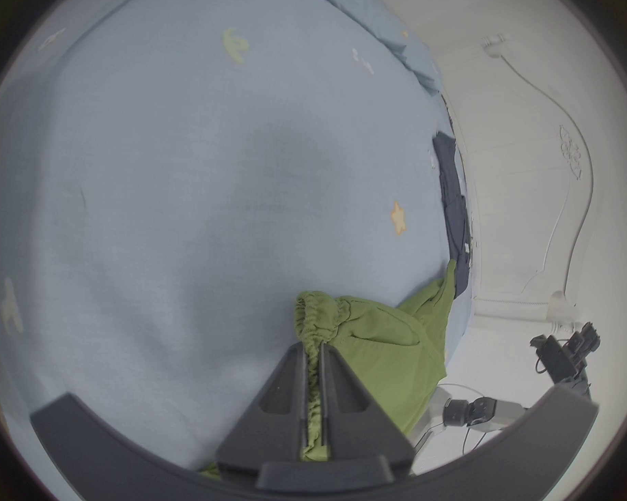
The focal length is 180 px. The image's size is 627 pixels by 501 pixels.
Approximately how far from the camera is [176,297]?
6.8cm

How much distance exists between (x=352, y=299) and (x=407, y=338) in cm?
9.7

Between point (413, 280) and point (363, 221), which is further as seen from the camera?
point (413, 280)

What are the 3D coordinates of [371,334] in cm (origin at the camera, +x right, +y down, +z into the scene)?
(4.6, 6.6, 12.7)

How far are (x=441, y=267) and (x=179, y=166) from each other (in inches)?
15.23

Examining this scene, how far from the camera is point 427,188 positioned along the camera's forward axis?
263mm

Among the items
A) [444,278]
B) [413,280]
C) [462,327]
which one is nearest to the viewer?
[413,280]

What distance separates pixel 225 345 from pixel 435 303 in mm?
256

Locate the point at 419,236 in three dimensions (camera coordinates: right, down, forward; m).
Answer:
(0.150, -0.020, 0.227)

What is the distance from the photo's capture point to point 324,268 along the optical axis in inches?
4.79

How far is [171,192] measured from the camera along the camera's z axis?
2.67 inches

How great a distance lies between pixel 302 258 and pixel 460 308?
626 millimetres

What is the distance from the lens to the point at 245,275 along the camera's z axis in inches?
3.53

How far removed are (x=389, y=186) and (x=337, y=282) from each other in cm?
12.5

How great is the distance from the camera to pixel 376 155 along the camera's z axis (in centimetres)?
16.8

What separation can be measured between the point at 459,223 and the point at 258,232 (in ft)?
1.66

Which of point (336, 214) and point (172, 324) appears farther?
point (336, 214)

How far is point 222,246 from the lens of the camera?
8.3 cm

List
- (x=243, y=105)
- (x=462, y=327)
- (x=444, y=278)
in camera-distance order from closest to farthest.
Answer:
1. (x=243, y=105)
2. (x=444, y=278)
3. (x=462, y=327)

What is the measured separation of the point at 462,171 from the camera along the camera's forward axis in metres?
0.59

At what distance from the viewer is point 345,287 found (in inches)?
5.25

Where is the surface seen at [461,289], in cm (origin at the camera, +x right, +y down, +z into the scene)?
(38.9, 10.0, 37.5)

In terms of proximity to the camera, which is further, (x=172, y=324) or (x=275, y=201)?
(x=275, y=201)
